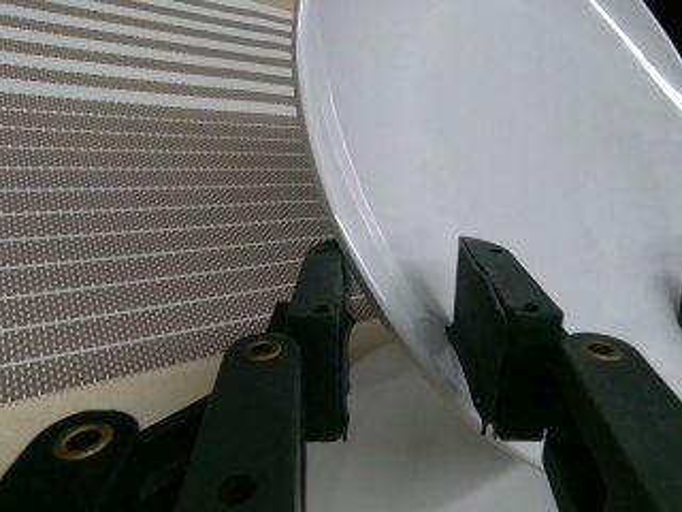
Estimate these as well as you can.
distance camera to the plate at (512, 161) = 15.1 centimeters
foreground pick, the spot at pixel (71, 190) vs the spot at pixel (469, 357) = The spot at pixel (469, 357)
nearer of the spot at pixel (318, 71) and the spot at pixel (43, 88) = The spot at pixel (318, 71)
depth to the spot at pixel (26, 464) = 5.3 centimeters
the spot at pixel (241, 37) camera distance = 34.0 centimeters
estimated depth of the spot at pixel (401, 295) = 9.5 centimeters
the plate at (512, 161) → the spot at pixel (401, 295) length = 8.2 centimeters
